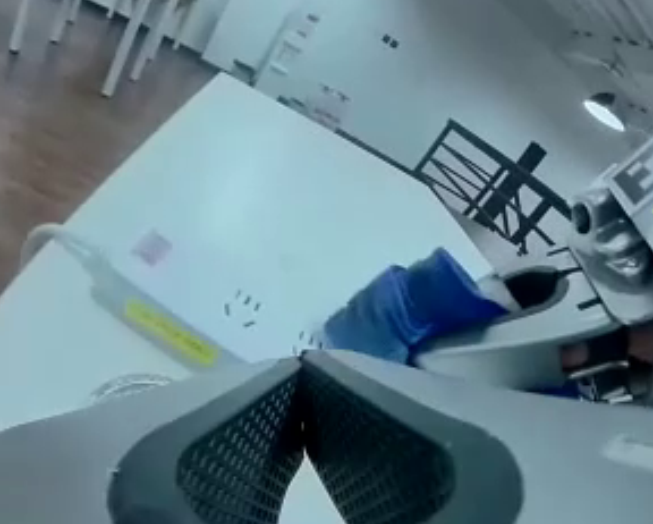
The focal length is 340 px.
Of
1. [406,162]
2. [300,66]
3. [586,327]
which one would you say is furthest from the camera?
[406,162]

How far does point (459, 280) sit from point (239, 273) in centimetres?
15.4

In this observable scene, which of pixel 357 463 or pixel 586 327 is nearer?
pixel 357 463

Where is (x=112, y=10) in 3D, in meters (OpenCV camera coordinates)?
(-2.352, -2.655, 2.609)

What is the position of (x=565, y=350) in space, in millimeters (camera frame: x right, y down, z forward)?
(109, 45, 147)

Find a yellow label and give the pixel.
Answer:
[164, 325]

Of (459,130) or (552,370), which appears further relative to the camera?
(459,130)

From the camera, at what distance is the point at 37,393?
0.117 metres

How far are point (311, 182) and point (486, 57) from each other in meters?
4.257

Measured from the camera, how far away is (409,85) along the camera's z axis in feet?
11.725

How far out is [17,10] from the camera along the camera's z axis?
1677mm

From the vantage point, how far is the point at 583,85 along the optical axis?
3732 mm

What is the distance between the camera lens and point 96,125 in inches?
57.02

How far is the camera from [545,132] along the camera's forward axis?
13.385 feet

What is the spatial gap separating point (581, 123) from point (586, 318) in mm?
5590

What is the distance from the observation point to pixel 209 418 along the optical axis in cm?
7.2

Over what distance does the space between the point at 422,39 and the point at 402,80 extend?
533 millimetres

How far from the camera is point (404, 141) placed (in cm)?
396.6
